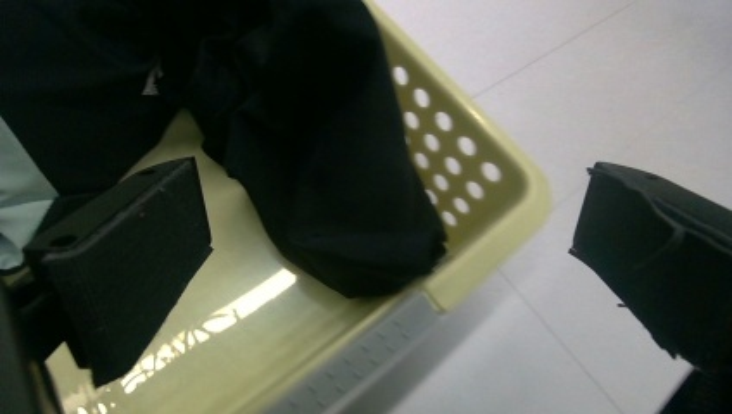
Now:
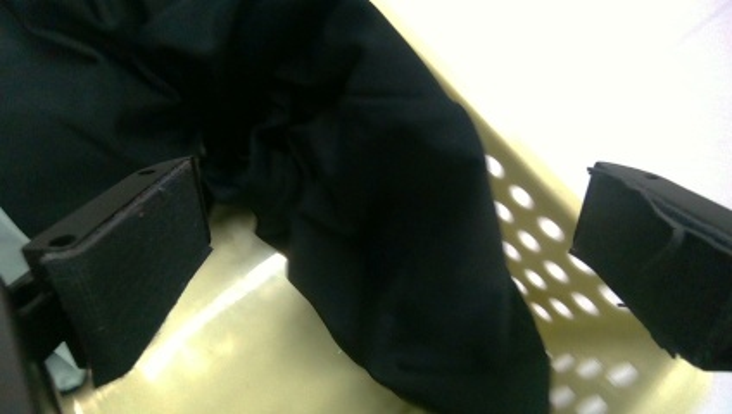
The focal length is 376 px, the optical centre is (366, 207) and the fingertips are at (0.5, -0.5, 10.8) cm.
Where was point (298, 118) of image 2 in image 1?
[241, 33]
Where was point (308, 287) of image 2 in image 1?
[241, 173]
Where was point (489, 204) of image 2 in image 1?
[386, 80]
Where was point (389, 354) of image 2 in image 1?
[305, 226]
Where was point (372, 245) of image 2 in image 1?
[296, 132]
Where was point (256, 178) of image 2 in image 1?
[201, 81]
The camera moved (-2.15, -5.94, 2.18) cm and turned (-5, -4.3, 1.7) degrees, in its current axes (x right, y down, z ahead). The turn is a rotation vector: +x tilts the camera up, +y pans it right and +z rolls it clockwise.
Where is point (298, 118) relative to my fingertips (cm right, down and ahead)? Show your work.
Same point in image 1: (241, 33)
Lens distortion: small
Corrected for the turn = (241, 33) rotated by (5, 4.3, -1.7) degrees = (261, 0)
Disparity in y = 0 − 118 = -118 px
Pixels from centre = 0 − 207 = -207 px
Depth = (focal length × move down − pixels from centre × move ahead) / disparity = (376 × (-5.94) − (-207) × 2.18) / (-118) = (-2233.44 − (-451.26)) / (-118) = -1782.18 / (-118) = 15.1 cm
Right of the camera = (x − centre x) × depth / focal length = (298 − 366) × 15.1 / 376 = -2.7 cm
Down from the camera = (y − centre y) × depth / focal length = (118 − 207) × 15.1 / 376 = -3.6 cm
From the fingertips = (right, down, depth) − fingertips = (-2.7, -3.6, 15.1) − (0.5, -0.5, 10.8) = (-3.2, -3.1, 4.3) cm
Between the fingers? no
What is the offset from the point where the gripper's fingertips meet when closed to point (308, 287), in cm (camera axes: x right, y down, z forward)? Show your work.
Same point in image 1: (241, 173)
Lens distortion: small
Corrected for the turn = (241, 173) rotated by (5, 4.3, -1.7) degrees = (269, 144)
Disparity in y = 144 − 287 = -143 px
Pixels from centre = 144 − 207 = -63 px
Depth = (focal length × move down − pixels from centre × move ahead) / disparity = (376 × (-5.94) − (-63) × 2.18) / (-143) = (-2233.44 − (-137.34)) / (-143) = -2096.1 / (-143) = 14.7 cm
Right of the camera = (x − centre x) × depth / focal length = (308 − 366) × 14.7 / 376 = -2.3 cm
Down from the camera = (y − centre y) × depth / focal length = (287 − 207) × 14.7 / 376 = 3.1 cm
From the fingertips = (right, down, depth) − fingertips = (-2.3, 3.1, 14.7) − (0.5, -0.5, 10.8) = (-2.8, 3.6, 3.9) cm
Between the fingers? no
